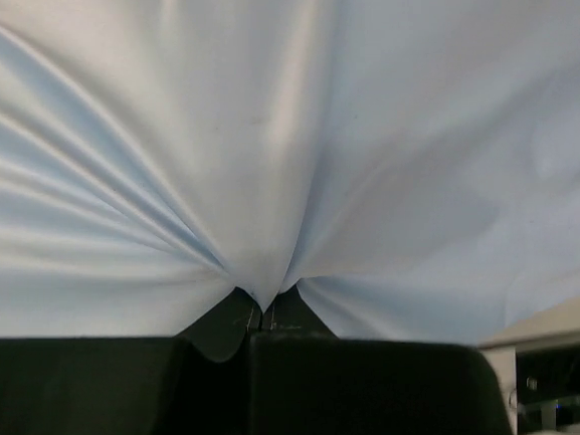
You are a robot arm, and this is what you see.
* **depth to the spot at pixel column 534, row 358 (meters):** 0.515
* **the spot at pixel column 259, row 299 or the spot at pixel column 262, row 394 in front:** spot at pixel column 262, row 394
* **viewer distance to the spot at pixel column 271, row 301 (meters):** 0.100
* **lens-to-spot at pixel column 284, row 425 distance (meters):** 0.028
